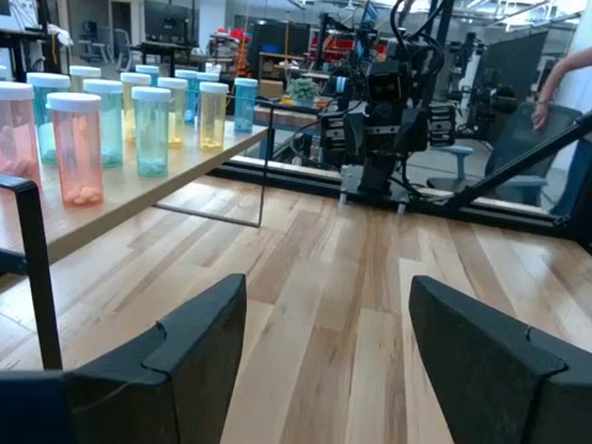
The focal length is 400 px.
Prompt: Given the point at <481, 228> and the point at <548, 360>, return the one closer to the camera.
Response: The point at <548, 360>.

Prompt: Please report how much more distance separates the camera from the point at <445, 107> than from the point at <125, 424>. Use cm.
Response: ~50.7 centimeters.

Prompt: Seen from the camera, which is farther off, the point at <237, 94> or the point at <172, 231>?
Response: The point at <172, 231>.

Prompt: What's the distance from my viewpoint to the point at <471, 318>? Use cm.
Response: ~7.8 centimeters.

